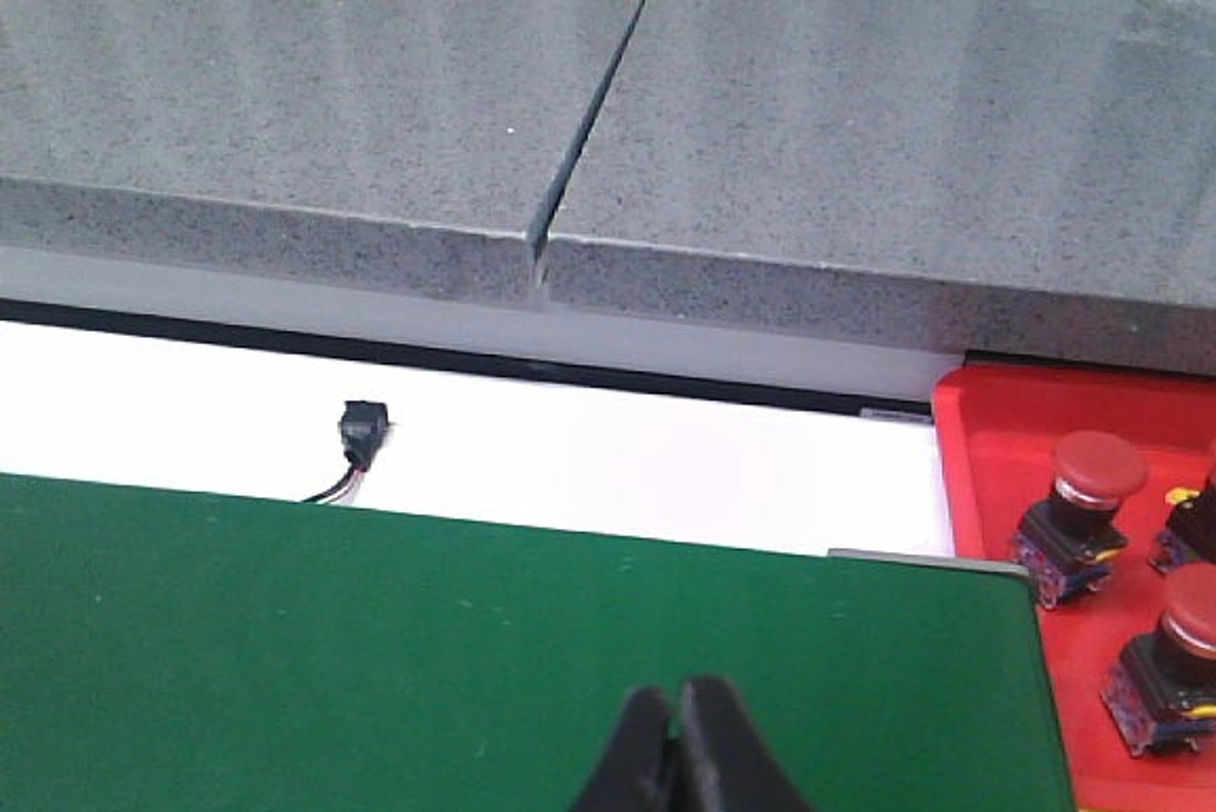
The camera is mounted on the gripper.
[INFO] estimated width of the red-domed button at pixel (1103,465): 0.036m
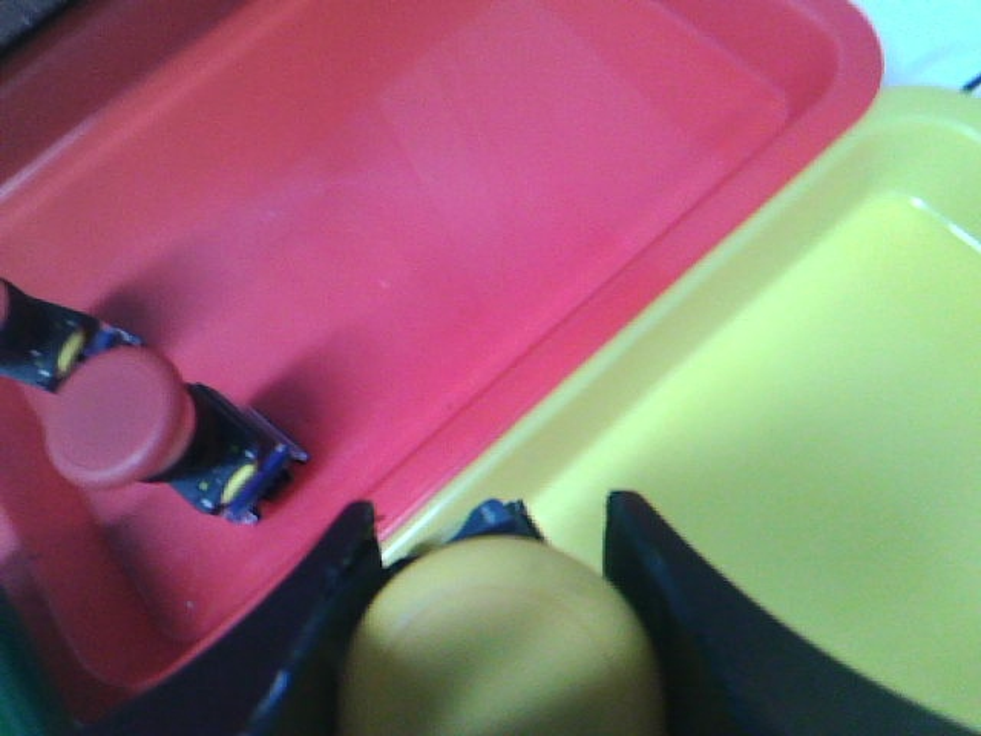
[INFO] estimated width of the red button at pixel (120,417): 0.038m
